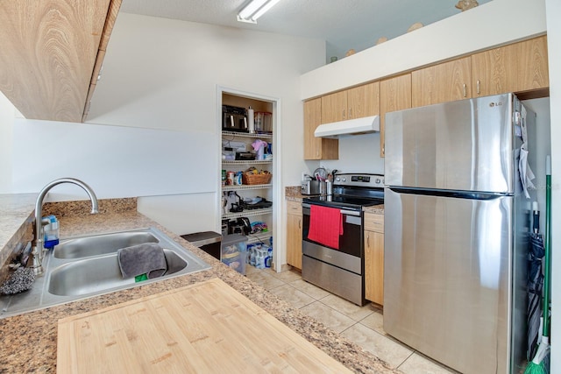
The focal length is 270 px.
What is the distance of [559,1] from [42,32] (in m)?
2.28

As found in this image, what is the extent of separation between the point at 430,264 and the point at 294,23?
260 cm

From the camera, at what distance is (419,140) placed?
1772 mm

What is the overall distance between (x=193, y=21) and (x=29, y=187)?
1.92 metres

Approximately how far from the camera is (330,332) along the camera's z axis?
2.02 feet

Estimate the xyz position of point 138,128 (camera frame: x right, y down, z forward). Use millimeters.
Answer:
(-1207, -497, 2275)

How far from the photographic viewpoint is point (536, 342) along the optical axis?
5.61ft

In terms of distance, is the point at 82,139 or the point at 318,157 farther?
the point at 318,157

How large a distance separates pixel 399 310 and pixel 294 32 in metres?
2.99

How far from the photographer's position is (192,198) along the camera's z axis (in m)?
2.60

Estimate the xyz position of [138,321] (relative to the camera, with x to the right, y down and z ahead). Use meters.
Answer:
(-0.34, 0.32, 0.63)

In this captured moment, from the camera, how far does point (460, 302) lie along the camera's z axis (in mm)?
1593

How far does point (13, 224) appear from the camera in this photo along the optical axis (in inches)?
37.7

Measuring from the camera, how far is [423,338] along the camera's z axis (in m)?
1.76

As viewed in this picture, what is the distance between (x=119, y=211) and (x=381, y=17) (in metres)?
3.04

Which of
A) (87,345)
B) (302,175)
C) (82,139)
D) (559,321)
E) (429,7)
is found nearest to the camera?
(87,345)

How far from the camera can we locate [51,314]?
689mm

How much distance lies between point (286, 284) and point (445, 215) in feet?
5.97

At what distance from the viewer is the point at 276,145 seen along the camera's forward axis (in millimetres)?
3199

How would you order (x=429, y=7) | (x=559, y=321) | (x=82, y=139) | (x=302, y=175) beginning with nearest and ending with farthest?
(x=559, y=321)
(x=82, y=139)
(x=429, y=7)
(x=302, y=175)

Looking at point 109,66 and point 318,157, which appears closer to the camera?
point 109,66

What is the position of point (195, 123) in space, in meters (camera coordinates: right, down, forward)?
(-0.81, -0.61, 2.58)

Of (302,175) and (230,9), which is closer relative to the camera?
(230,9)
